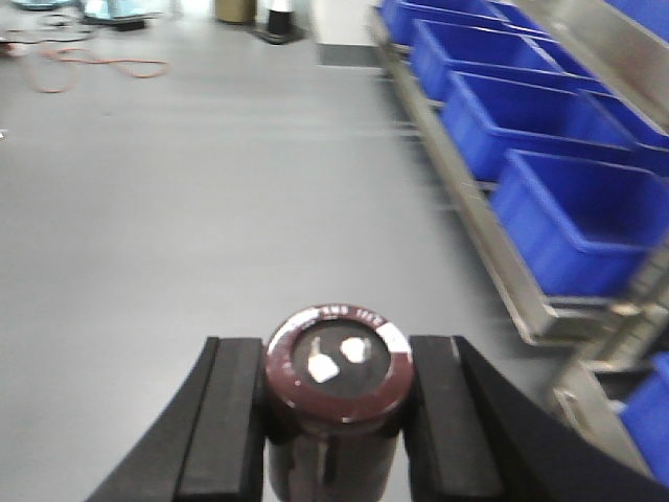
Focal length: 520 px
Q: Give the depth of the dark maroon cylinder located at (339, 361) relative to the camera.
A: 11.3 cm
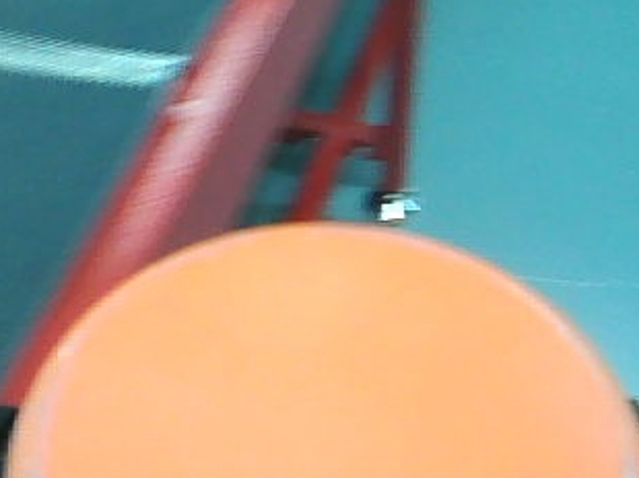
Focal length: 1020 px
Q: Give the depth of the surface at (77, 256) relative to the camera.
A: 47.6 cm
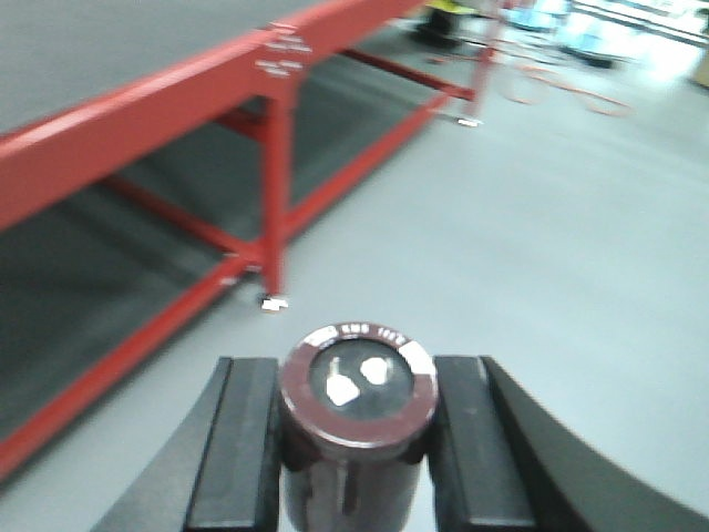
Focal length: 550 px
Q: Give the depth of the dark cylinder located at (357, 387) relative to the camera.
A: 11.1 cm
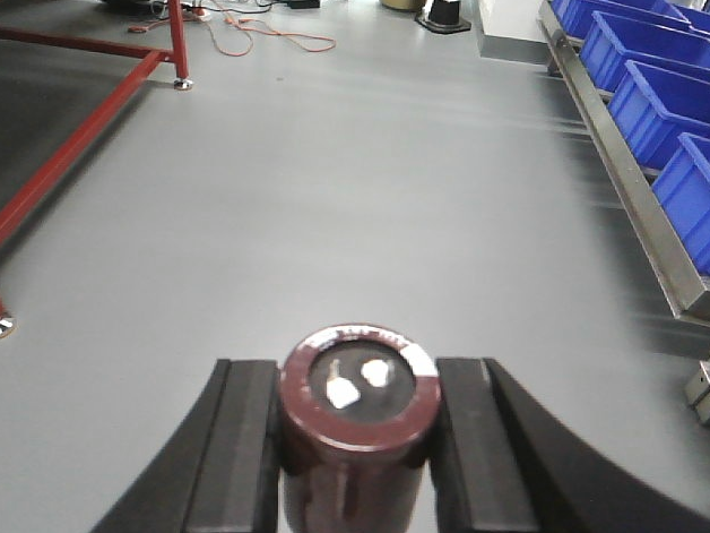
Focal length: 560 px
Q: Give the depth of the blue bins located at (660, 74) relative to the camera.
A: 176.8 cm
